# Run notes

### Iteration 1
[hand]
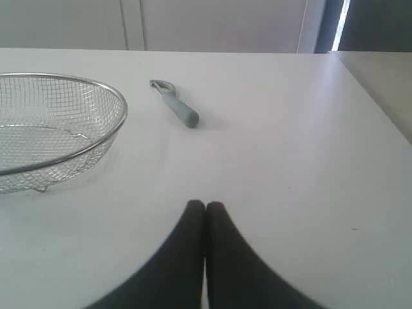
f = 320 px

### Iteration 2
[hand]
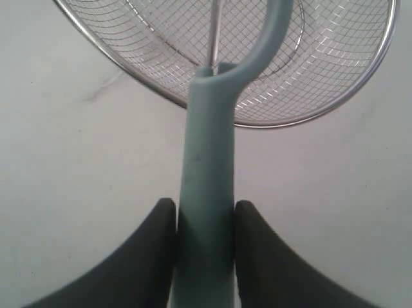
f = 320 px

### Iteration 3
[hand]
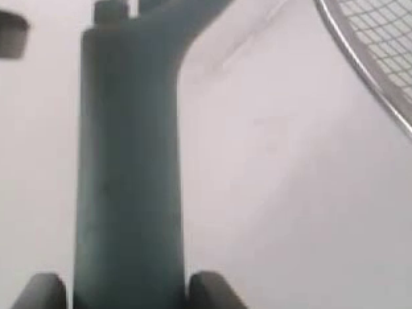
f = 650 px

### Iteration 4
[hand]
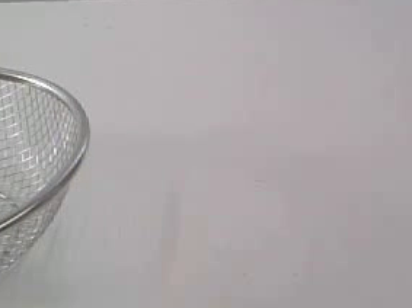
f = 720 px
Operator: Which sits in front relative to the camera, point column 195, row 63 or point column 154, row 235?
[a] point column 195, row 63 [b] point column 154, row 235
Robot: [b]
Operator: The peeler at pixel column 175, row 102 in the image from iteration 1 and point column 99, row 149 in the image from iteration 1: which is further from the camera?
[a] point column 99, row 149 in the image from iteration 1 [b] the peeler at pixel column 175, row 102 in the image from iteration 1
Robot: [b]
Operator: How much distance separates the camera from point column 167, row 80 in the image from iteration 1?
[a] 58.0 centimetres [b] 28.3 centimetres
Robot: [a]
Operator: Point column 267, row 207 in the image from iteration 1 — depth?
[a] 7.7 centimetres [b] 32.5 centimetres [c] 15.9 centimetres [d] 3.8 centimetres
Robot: [b]
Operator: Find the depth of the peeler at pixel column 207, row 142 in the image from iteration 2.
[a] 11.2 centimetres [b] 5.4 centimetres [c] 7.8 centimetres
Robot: [a]
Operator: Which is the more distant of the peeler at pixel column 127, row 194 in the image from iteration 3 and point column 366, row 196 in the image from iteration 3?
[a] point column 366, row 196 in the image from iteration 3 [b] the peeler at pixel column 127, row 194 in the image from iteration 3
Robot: [a]
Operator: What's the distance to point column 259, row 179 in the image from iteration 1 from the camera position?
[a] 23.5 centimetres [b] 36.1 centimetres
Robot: [b]
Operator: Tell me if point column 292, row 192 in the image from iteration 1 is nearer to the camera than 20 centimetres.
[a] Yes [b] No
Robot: [b]
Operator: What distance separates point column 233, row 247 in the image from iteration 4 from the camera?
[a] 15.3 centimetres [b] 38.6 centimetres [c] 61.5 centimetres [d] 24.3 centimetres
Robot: [b]
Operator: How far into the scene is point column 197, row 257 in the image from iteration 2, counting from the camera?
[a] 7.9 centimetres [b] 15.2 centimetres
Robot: [a]
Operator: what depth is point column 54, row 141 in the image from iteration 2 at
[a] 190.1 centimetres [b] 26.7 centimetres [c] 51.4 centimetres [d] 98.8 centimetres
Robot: [b]
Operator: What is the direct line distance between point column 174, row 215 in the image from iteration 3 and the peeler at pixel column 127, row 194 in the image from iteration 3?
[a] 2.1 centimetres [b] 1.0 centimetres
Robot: [b]
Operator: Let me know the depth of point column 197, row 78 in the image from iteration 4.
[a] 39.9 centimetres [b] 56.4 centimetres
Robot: [b]
